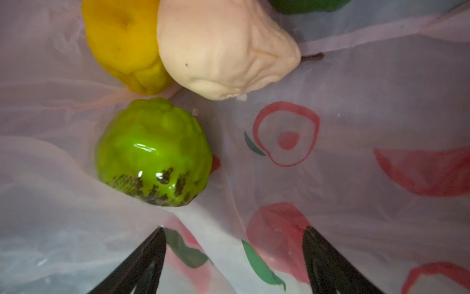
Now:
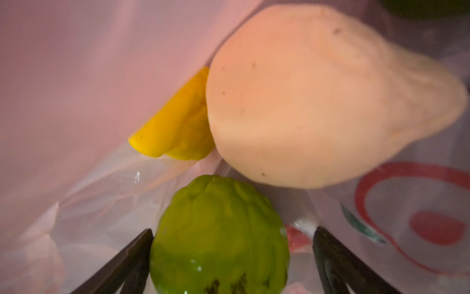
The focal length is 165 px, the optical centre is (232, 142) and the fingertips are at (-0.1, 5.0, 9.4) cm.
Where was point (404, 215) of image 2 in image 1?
[275, 135]
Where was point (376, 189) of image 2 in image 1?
[265, 120]
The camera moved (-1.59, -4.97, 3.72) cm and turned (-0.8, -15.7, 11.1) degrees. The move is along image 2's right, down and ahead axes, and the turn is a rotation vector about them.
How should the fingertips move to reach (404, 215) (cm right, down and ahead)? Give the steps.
Match in image 1: (275, 135)
Lens distortion: small
Without the rotation = (275, 135) rotated by (0.8, 15.7, -11.1) degrees = (325, 118)
Shift in y = 118 - 215 = -97 px
Pixels from centre = 118 - 142 = -24 px
Depth = (focal length * move down - pixels from centre * move ahead) / shift = (165 * (-4.97) - (-24) * 3.72) / (-97) = (-820.05 - (-89.28)) / (-97) = -730.77 / (-97) = 7.5 cm
Right of the camera ≈ 7.9 cm
Down from the camera ≈ 3.1 cm
Offset = (right, down, depth) - fingertips = (7.9, 3.1, 7.5) - (-0.1, 5.0, 9.4) = (8.0, -1.9, -1.9) cm
Would the fingertips close on that exact spot? no
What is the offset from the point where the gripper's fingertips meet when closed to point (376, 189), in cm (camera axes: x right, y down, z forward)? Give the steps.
Match in image 1: (265, 120)
Lens distortion: small
Without the rotation = (265, 120) rotated by (0.8, 15.7, -11.1) degrees = (310, 104)
Shift in y = 104 - 189 = -85 px
Pixels from centre = 104 - 142 = -38 px
Depth = (focal length * move down - pixels from centre * move ahead) / shift = (165 * (-4.97) - (-38) * 3.72) / (-85) = (-820.05 - (-141.36)) / (-85) = -678.69 / (-85) = 8.0 cm
Right of the camera ≈ 7.0 cm
Down from the camera ≈ 2.1 cm
Offset = (right, down, depth) - fingertips = (7.0, 2.1, 8.0) - (-0.1, 5.0, 9.4) = (7.1, -2.9, -1.4) cm
Would the fingertips close on that exact spot? no
